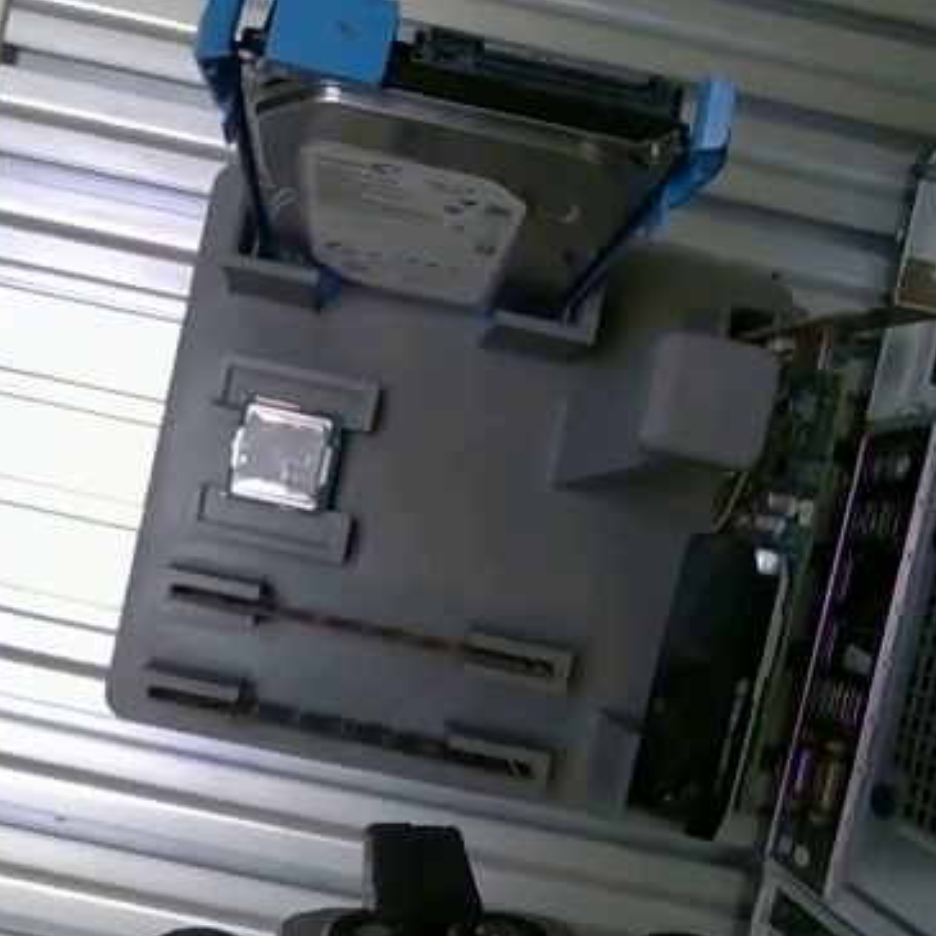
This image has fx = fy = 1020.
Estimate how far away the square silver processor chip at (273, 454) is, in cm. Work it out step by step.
Actual size ≈ 3.6 cm
Endpoints: (231, 446), (332, 465)
Apparent size = sqrt((332 - 231)^2 + (465 - 446)^2) = 103 px
Depth = focal length * actual size / apparent size = 1020 * 3.6 / 103 = 35.7 cm
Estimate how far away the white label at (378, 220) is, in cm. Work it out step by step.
Actual size ≈ 5.9 cm
Endpoints: (306, 203), (505, 251)
Apparent size = sqrt((505 - 306)^2 + (251 - 203)^2) = 205 px
Depth = focal length * actual size / apparent size = 1020 * 5.9 / 205 = 29.4 cm
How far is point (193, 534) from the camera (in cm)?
36.3
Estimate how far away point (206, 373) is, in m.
0.364
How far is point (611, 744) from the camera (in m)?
0.361
